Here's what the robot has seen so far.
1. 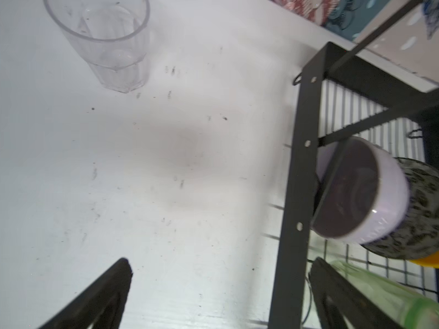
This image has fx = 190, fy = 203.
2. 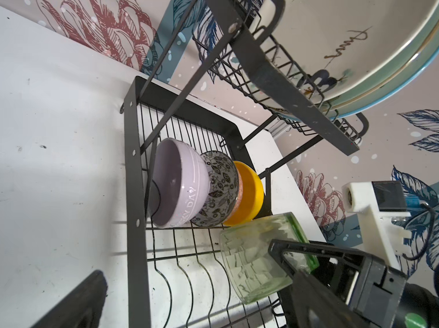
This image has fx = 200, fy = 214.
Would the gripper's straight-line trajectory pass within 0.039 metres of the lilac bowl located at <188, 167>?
yes
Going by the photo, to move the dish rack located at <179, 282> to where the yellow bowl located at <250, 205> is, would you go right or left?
right
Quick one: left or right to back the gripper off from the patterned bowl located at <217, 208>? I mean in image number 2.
left
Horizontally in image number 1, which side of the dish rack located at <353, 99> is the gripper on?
left
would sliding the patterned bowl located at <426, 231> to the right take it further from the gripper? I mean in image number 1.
yes
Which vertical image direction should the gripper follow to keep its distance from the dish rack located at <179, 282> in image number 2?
up
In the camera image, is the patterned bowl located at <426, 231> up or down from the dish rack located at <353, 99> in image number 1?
down
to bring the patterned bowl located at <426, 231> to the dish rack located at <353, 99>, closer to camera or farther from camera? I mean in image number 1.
farther
